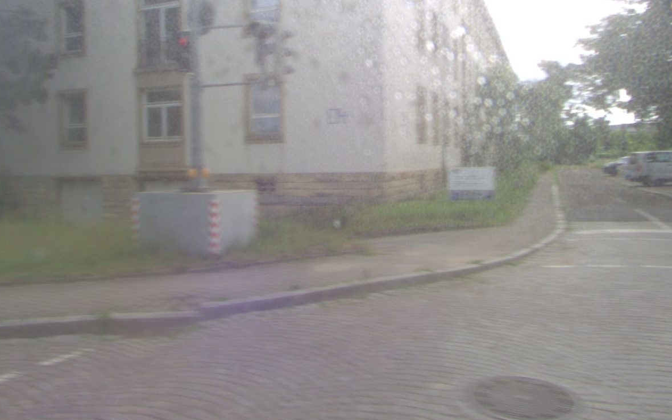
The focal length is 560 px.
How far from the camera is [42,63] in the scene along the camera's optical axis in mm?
18867

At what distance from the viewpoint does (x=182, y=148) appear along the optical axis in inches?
776

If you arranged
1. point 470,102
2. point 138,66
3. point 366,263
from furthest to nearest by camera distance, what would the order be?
point 470,102
point 138,66
point 366,263

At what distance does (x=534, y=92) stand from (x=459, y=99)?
17.4 ft

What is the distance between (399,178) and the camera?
18.6 metres

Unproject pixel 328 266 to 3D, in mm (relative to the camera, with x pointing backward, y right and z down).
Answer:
(-8190, -113, 777)

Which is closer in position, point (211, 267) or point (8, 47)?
point (211, 267)

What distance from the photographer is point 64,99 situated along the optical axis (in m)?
21.6

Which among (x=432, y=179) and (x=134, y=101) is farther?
(x=432, y=179)

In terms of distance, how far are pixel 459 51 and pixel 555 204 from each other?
13.8 m

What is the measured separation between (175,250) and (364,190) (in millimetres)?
9836

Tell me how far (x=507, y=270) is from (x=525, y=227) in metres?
4.86

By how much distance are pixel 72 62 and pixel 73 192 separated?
498 centimetres

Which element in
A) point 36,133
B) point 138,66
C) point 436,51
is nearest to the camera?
point 138,66

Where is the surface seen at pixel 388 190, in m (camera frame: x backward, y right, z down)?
(-17.37, 1.62, -0.60)

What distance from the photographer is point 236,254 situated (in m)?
8.41

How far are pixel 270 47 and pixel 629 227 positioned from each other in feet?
30.4

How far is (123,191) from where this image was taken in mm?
20824

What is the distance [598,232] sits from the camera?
1237 centimetres

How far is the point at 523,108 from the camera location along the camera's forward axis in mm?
34088

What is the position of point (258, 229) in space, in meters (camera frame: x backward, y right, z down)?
(-9.42, -1.31, 0.31)

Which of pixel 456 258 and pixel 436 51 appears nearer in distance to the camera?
pixel 456 258

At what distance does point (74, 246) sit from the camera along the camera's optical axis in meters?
8.08
